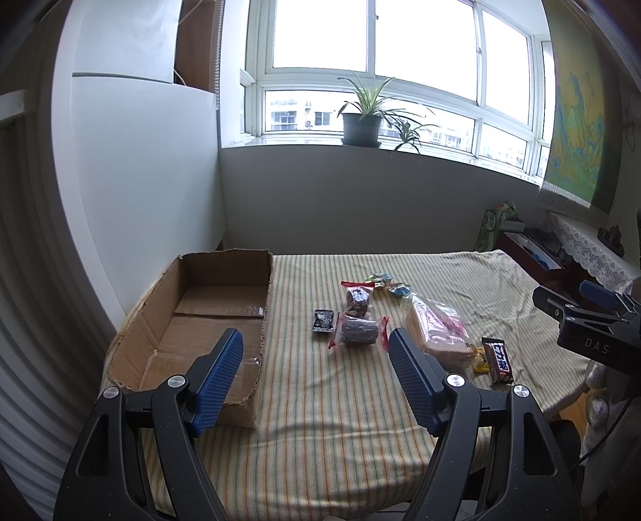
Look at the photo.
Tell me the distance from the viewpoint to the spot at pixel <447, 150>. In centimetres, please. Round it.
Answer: 146
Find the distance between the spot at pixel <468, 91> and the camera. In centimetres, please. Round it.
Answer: 124
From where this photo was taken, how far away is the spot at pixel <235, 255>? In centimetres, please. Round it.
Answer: 38
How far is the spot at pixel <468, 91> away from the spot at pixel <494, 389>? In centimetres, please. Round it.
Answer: 200
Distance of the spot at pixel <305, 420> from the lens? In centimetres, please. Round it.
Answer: 22
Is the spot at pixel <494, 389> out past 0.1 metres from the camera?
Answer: Yep
